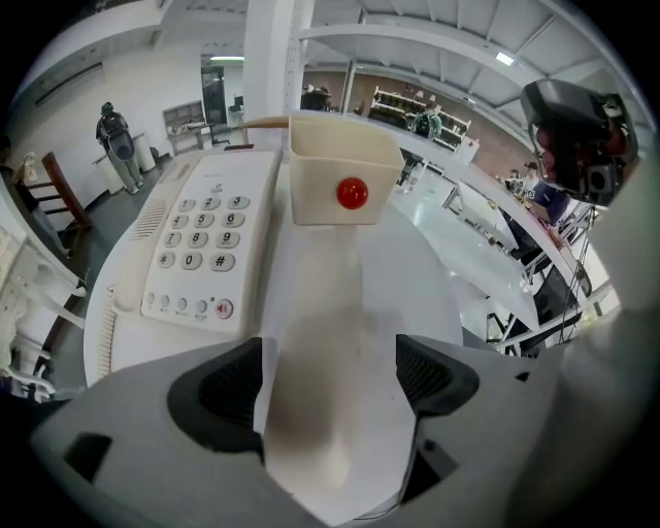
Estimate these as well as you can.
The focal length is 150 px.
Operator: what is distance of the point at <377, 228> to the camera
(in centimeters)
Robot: Depth: 20.8 cm.
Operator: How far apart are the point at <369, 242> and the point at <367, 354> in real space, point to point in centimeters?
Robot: Around 12.7 cm.
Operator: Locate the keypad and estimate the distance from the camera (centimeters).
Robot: <202, 252>, 10.0 cm
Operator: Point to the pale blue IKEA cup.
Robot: I can't spot any pale blue IKEA cup.
